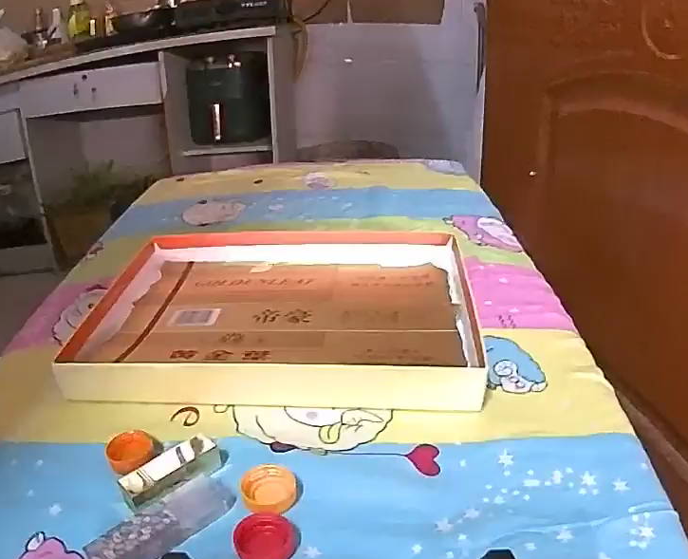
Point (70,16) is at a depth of 194.3 centimetres.
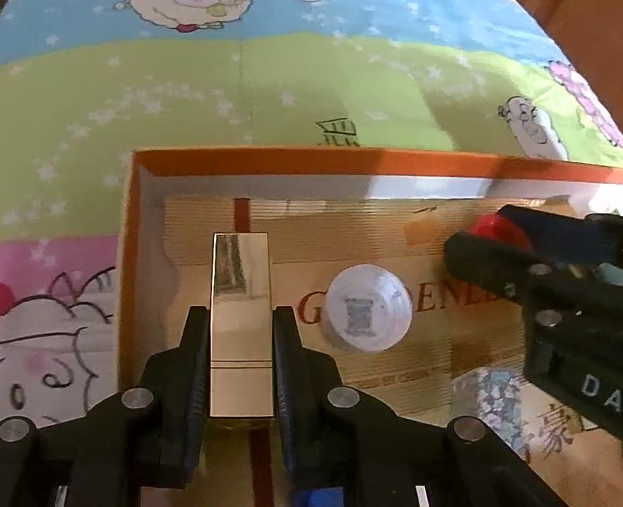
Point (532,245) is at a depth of 15.8 centimetres.
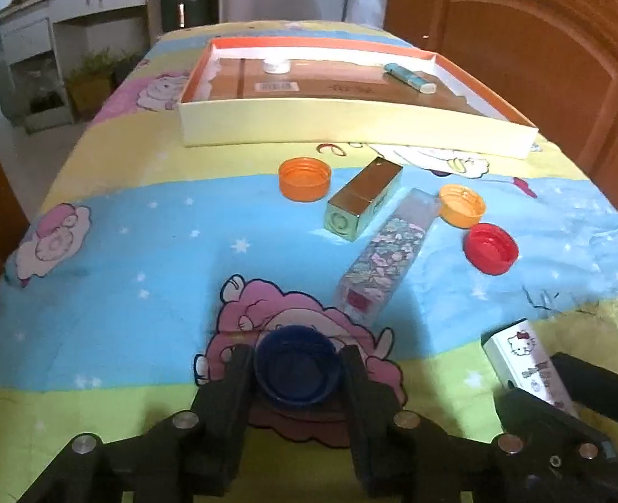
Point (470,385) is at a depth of 12.4 centimetres.
